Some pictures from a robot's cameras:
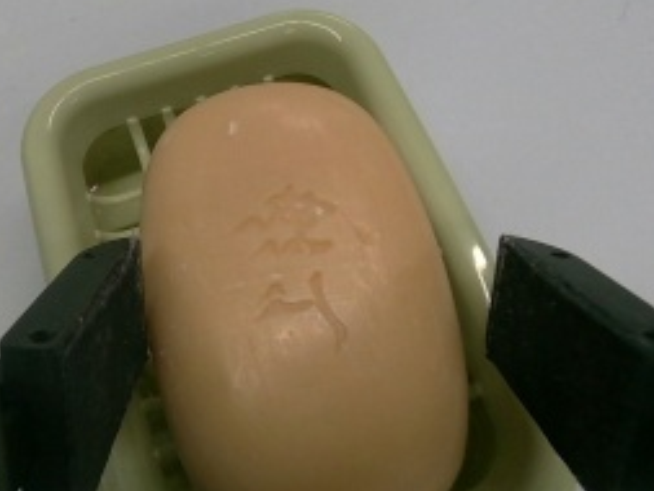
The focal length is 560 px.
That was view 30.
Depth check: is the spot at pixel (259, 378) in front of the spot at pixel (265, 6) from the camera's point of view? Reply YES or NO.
YES
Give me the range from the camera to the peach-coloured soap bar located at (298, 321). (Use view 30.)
78 millimeters
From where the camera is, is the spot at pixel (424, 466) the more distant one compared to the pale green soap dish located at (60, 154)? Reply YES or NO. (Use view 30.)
NO
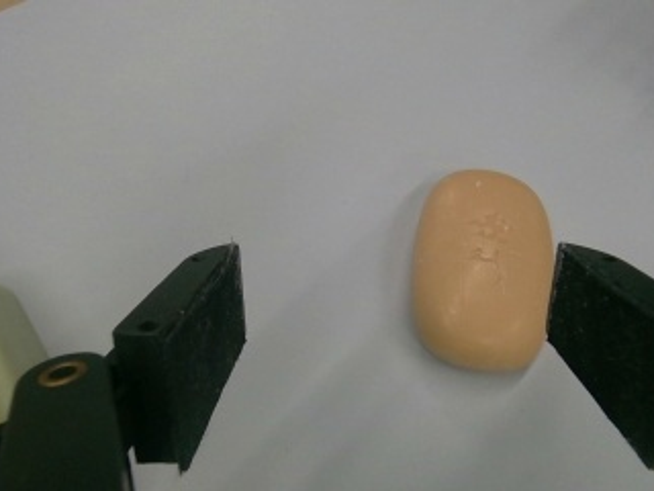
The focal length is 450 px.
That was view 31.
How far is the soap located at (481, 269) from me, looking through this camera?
169 millimeters
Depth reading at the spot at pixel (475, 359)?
163 millimeters
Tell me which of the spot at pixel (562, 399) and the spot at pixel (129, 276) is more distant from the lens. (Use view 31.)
the spot at pixel (129, 276)
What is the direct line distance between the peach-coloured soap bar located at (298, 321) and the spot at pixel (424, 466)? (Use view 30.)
36 millimeters
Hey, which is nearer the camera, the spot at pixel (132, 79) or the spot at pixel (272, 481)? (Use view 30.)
the spot at pixel (272, 481)
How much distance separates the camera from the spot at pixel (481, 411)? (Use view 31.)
168 millimeters
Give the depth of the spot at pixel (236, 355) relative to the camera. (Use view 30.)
76 millimeters
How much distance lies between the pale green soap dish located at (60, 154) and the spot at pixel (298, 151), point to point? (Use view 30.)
64 millimeters
